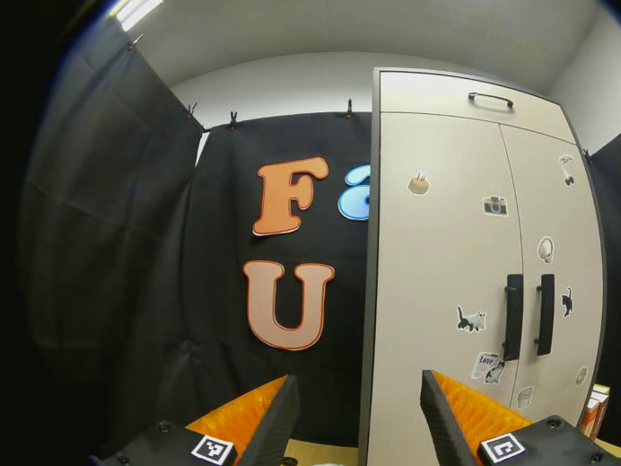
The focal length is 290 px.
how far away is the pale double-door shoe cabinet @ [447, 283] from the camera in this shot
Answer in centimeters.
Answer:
46.5
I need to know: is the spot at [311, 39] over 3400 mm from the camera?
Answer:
nope
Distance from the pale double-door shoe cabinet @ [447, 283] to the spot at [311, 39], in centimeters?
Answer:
250.7
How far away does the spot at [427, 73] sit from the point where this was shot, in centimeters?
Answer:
60.8
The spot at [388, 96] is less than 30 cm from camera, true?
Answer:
nope
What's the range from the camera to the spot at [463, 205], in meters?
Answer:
0.495
